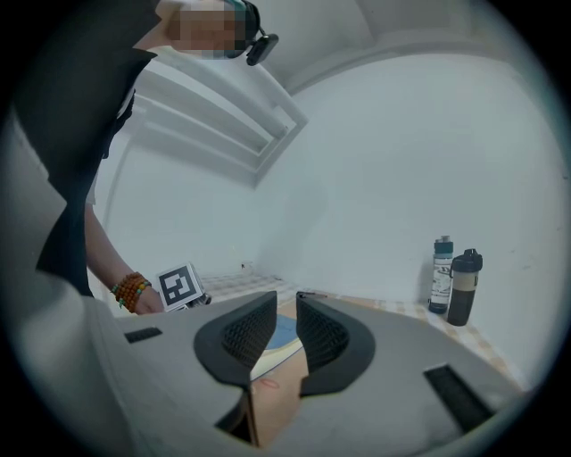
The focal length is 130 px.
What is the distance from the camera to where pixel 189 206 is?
71.8 centimetres

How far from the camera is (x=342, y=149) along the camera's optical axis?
68.4cm

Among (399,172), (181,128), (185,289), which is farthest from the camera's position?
(181,128)

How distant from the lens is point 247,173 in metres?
1.09

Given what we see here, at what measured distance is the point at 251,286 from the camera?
2.170ft

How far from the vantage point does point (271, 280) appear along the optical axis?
792 millimetres

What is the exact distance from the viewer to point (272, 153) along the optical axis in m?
1.06

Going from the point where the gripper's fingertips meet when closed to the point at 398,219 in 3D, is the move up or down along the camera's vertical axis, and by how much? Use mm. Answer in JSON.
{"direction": "up", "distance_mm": 83}

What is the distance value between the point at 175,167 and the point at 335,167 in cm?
96.5

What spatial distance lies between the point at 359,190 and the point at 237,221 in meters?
0.83

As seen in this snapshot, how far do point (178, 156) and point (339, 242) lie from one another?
108.2 cm

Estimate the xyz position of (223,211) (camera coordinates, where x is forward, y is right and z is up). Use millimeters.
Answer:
(902, -452, 106)

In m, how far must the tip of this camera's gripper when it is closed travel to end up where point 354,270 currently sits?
0.59

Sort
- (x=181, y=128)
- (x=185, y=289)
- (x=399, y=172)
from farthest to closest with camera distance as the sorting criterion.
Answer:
(x=181, y=128), (x=399, y=172), (x=185, y=289)

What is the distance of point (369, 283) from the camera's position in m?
0.52

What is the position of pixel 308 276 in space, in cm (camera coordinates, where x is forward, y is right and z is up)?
(71.1, 11.8, -27.8)

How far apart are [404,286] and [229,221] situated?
1079mm

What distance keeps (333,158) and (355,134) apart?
0.657ft

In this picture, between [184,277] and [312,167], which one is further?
[312,167]

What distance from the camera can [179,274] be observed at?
0.573 ft

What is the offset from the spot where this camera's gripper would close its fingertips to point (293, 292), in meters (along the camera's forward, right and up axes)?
(0.518, 0.042, -0.276)

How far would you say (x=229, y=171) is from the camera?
959mm

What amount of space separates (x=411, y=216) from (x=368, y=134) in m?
0.50

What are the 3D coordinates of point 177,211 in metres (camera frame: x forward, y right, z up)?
(0.662, -0.642, 0.088)

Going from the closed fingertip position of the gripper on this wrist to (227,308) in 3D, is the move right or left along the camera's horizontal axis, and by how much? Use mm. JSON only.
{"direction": "left", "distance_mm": 28}

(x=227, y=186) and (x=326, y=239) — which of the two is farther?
(x=227, y=186)

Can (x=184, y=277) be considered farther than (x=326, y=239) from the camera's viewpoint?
No
